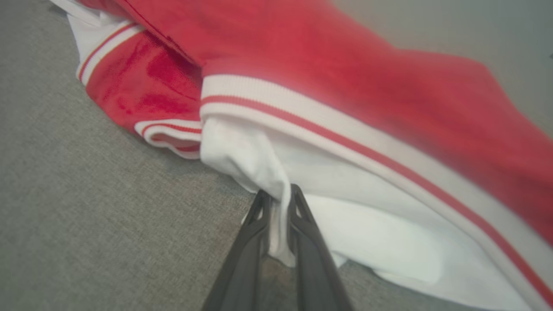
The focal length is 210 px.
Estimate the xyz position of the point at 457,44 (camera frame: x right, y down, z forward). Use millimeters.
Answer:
(147, -106, 165)

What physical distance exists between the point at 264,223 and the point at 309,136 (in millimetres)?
40

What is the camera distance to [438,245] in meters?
0.10

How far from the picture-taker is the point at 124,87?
0.11 metres

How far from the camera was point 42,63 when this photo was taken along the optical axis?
0.13 metres

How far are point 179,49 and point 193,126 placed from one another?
43 millimetres

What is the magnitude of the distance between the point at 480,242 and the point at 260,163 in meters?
0.10

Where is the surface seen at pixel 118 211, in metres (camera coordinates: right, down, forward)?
(-0.074, 0.018, 0.098)

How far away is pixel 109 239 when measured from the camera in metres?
0.10

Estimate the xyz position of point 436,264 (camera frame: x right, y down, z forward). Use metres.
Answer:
(0.071, 0.040, 0.093)

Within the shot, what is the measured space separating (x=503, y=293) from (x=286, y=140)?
11.8 centimetres

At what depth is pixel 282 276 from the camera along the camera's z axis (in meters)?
0.09

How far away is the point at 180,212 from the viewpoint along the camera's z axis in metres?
0.10

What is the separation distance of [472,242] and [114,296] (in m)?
0.16

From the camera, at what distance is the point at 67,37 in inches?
5.46

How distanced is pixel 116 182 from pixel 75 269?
0.136 feet

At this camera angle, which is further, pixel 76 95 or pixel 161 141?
pixel 76 95

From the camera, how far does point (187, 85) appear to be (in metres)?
0.11

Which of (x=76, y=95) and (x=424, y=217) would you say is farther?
(x=76, y=95)

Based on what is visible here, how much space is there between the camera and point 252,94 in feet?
0.29

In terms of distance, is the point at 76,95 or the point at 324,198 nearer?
the point at 324,198
